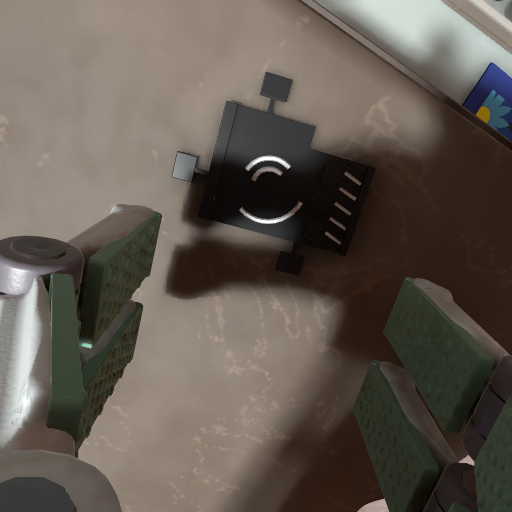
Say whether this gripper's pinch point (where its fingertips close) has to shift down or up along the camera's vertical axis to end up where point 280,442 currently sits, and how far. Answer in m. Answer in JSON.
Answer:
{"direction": "down", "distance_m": 0.062}

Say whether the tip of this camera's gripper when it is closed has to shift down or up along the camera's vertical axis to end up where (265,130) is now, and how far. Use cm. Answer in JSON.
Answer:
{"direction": "up", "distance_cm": 7.0}

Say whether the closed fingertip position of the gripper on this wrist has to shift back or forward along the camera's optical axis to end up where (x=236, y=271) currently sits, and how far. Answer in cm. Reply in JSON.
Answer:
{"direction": "forward", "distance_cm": 5.3}

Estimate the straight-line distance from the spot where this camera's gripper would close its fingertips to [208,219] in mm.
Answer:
60

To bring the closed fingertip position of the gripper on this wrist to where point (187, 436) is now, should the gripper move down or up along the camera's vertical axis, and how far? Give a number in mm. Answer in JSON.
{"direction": "down", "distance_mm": 59}

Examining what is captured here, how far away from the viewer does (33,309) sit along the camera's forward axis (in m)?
0.064

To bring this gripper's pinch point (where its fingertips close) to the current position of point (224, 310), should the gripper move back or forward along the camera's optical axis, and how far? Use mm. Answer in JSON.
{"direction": "forward", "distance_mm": 57}

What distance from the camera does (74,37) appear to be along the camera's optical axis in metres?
0.154

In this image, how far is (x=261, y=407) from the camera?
0.198 metres

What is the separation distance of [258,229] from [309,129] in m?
0.042

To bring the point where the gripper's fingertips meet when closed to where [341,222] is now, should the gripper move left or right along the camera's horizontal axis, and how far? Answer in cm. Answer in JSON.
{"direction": "right", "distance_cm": 3.1}

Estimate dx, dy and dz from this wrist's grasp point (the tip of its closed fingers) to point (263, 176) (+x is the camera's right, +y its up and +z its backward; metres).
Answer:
(0.000, 0.054, -0.039)

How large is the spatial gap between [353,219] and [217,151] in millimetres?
58

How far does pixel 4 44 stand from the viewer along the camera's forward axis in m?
0.154

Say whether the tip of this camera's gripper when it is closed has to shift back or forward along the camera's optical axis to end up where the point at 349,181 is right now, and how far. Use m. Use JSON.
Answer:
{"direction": "forward", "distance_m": 0.040}

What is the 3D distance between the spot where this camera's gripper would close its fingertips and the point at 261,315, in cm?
5.8

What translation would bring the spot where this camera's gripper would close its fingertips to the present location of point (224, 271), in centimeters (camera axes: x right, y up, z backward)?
(-1.5, 1.7, -5.3)

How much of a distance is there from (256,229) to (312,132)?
0.137 ft

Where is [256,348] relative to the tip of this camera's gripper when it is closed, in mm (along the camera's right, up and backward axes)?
(-2, -16, -63)

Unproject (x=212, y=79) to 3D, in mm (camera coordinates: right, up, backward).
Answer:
(-16, 64, -159)
